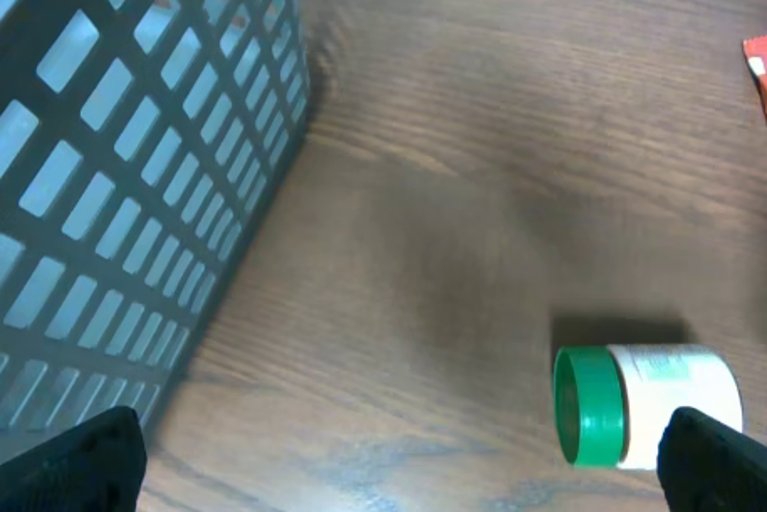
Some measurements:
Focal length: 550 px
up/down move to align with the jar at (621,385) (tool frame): down: 11 centimeters
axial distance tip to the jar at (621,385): 14 centimeters
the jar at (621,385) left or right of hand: right
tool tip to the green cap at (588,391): 21 centimeters
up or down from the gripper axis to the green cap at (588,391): down
